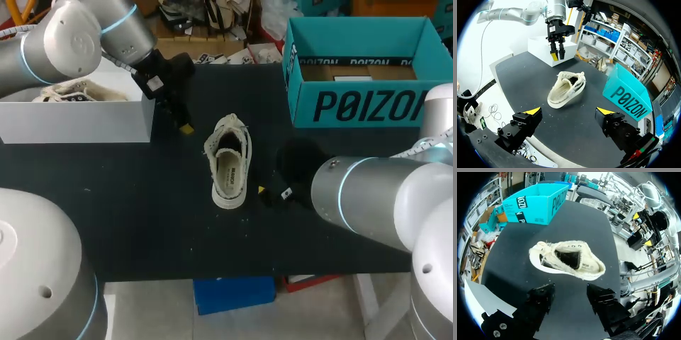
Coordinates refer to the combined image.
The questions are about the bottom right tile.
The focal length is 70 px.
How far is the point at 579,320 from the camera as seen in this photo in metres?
0.19

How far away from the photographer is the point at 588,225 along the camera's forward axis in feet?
1.31

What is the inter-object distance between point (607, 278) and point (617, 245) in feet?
5.38

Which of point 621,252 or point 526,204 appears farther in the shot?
point 621,252

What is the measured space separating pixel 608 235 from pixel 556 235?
0.31m

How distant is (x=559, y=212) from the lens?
39.5cm

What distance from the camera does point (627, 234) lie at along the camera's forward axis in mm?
1570

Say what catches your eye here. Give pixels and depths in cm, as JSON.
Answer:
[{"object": "shoe", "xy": [567, 259], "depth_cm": 20.8}]

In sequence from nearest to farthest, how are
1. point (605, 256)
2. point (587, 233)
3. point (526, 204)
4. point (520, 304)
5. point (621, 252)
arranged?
point (520, 304) → point (526, 204) → point (605, 256) → point (587, 233) → point (621, 252)

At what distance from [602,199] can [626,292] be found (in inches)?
57.99

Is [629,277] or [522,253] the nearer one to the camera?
[522,253]

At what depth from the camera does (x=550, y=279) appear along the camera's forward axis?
235 mm

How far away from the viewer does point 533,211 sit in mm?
247

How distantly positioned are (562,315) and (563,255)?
0.20 meters

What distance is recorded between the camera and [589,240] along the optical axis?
345 mm

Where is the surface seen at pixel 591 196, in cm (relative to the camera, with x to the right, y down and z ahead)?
(30.0, -97.1, 82.2)

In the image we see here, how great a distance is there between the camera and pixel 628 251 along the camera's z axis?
5.356ft

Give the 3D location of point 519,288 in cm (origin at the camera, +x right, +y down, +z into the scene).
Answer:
(-18.3, 10.3, 19.2)
